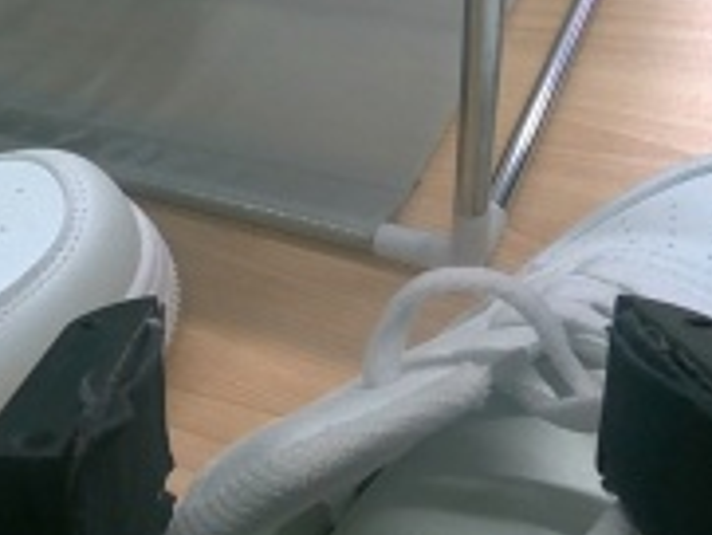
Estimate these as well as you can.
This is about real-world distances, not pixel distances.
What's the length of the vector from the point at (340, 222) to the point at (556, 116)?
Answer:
3.9 in
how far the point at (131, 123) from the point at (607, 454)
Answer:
10.8 in
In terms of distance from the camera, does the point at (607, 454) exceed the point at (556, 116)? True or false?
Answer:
false
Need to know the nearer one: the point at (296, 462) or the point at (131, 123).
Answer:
the point at (296, 462)
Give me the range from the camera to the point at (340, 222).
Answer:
10.9 in
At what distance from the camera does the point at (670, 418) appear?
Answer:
3.3 in
